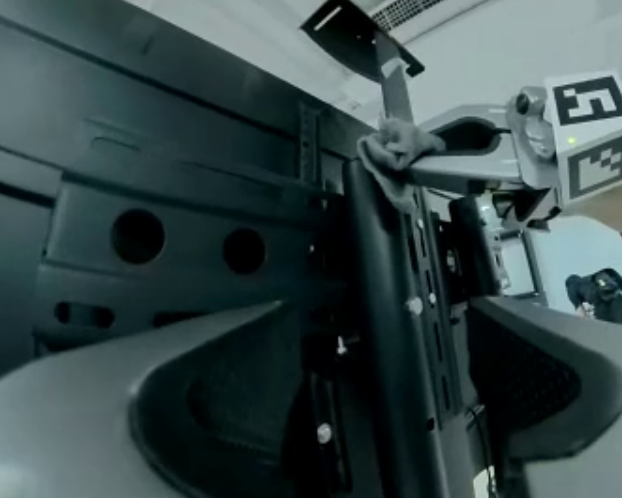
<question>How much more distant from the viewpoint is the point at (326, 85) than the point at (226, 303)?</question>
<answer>66.5in</answer>
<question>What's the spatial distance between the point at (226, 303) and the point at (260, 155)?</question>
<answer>7.5in</answer>
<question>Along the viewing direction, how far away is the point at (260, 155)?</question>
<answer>12.5in</answer>
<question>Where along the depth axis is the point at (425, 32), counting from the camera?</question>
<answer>44.3in</answer>
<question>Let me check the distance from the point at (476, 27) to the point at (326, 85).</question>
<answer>45.6in</answer>
